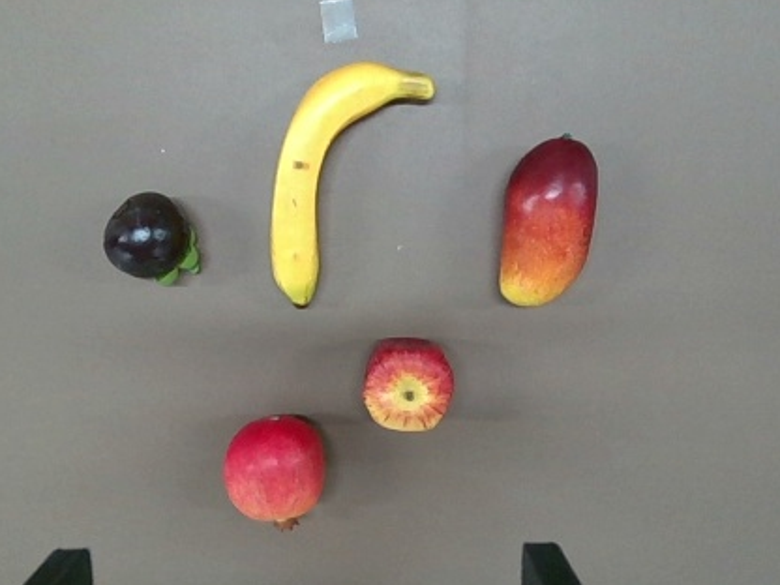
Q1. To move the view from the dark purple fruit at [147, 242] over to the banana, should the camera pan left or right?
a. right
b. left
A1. a

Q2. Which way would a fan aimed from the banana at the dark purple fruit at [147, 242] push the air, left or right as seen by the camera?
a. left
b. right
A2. a

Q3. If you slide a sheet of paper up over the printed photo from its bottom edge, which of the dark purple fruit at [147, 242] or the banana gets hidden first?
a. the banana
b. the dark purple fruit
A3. b

